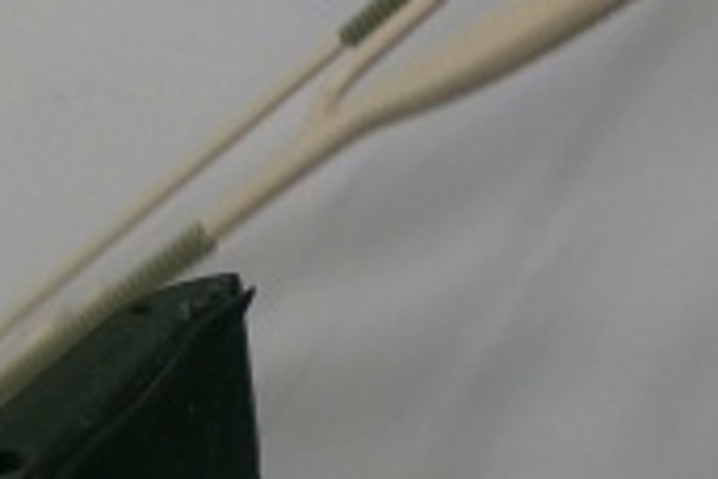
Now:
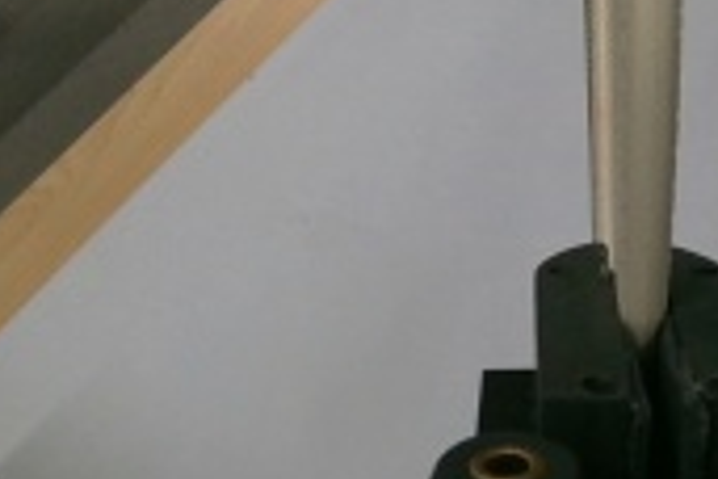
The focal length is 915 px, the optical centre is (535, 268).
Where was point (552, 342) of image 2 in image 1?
on the gripper
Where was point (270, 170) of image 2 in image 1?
[20, 55]
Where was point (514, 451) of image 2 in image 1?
on the gripper
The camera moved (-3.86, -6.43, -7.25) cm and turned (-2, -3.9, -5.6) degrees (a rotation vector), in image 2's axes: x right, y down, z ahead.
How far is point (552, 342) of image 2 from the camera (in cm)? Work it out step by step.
In image 1: it moves with the camera, so can't triangulate
Depth by eye ≈ 8.8 cm
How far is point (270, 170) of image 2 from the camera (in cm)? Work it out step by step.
In image 1: (20, 55)
Lens distortion: small
Without the rotation = (20, 55) rotated by (2, 3.9, 5.6) degrees = (118, -16)
Shift in y = -16 - 170 = -186 px
Pixels from centre = -16 - 268 = -284 px
Depth = (focal length × move down - pixels from centre × move ahead) / shift = (915 × (-6.43) - (-284) × (-7.25)) / (-186) = (-5883.45 - 2059) / (-186) = -7942.45 / (-186) = 42.7 cm
